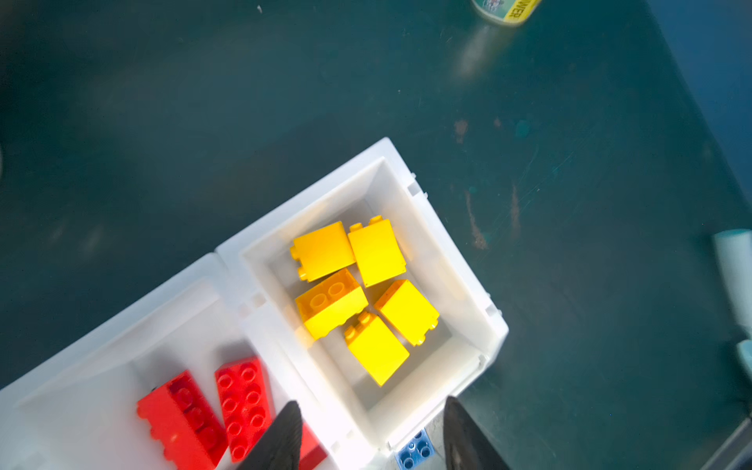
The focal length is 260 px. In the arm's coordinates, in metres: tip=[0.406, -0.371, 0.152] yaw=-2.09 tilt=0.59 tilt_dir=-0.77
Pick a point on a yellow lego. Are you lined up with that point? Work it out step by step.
Yellow lego: pixel (374, 345)
Spot straight below the gripper: (346, 335)
Error right in the image ≈ 0.021 m
Error up in the image ≈ -0.006 m
Image right, in the arm's axes = (cos(yaw), sin(yaw)) = (cos(-2.09), sin(-2.09)) = (-0.496, -0.868)
Image up, in the arm's axes = (-sin(yaw), cos(yaw)) = (0.868, -0.496)
Move = error right * image right + error up * image up = 0.021 * (-0.496, -0.868) + (-0.006) * (0.868, -0.496) = (-0.016, -0.015) m
Target = tip + move = (0.406, -0.371) + (-0.016, -0.015) = (0.390, -0.386) m
Length of the move = sqrt((-0.016)^2 + (-0.015)^2) = 0.022 m
Lined up (within 0.02 m)? 0.022 >= 0.02, so no
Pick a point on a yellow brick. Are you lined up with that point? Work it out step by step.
Yellow brick: pixel (322, 250)
Spot straight below the gripper: (346, 335)
Error right in the image ≈ -0.019 m
Error up in the image ≈ 0.059 m
Image right, in the arm's axes = (cos(yaw), sin(yaw)) = (cos(-2.09), sin(-2.09)) = (-0.496, -0.868)
Image up, in the arm's axes = (-sin(yaw), cos(yaw)) = (0.868, -0.496)
Move = error right * image right + error up * image up = -0.019 * (-0.496, -0.868) + 0.059 * (0.868, -0.496) = (0.061, -0.013) m
Target = tip + move = (0.406, -0.371) + (0.061, -0.013) = (0.467, -0.384) m
Length of the move = sqrt(0.061^2 + (-0.013)^2) = 0.062 m
Lined up (within 0.02 m)? 0.062 >= 0.02, so no
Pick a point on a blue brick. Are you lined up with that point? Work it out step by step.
Blue brick: pixel (416, 452)
Spot straight below the gripper: (346, 335)
Error right in the image ≈ 0.059 m
Error up in the image ≈ -0.093 m
Image right, in the arm's axes = (cos(yaw), sin(yaw)) = (cos(-2.09), sin(-2.09)) = (-0.496, -0.868)
Image up, in the arm's axes = (-sin(yaw), cos(yaw)) = (0.868, -0.496)
Move = error right * image right + error up * image up = 0.059 * (-0.496, -0.868) + (-0.093) * (0.868, -0.496) = (-0.110, -0.005) m
Target = tip + move = (0.406, -0.371) + (-0.110, -0.005) = (0.296, -0.376) m
Length of the move = sqrt((-0.110)^2 + (-0.005)^2) = 0.110 m
Lined up (within 0.02 m)? 0.110 >= 0.02, so no
